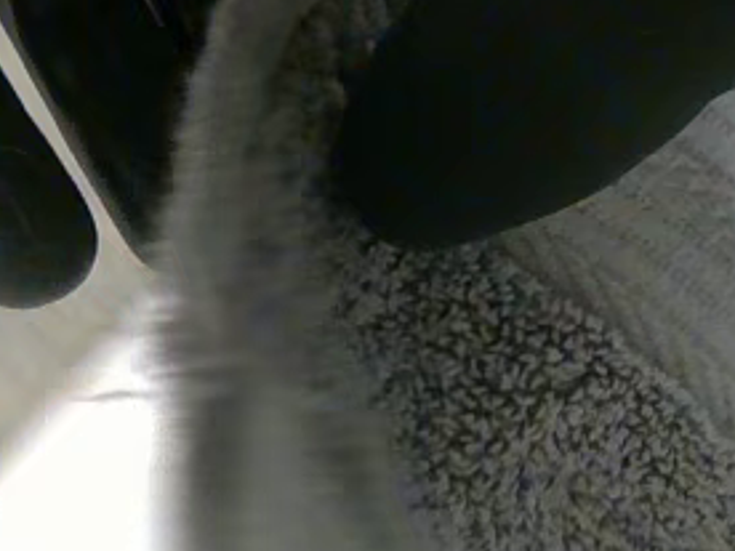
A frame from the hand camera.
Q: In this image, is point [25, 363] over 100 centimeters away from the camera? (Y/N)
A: N.
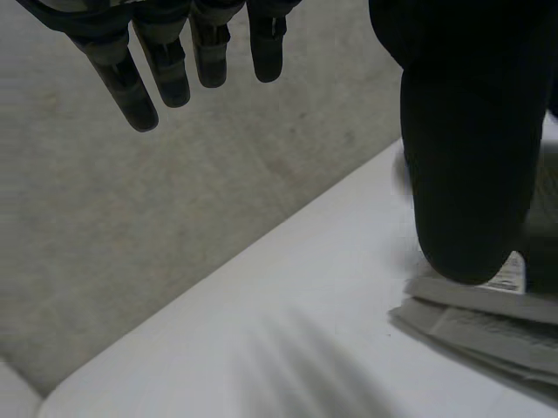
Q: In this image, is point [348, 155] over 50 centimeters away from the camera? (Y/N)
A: Y.
